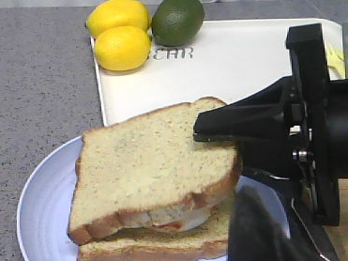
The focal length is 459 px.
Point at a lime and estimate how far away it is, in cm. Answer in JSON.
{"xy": [177, 17], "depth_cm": 61.4}
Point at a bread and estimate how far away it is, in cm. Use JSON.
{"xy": [149, 165], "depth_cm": 36.6}
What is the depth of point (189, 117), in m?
0.379
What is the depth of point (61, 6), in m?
0.754
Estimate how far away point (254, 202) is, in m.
0.104
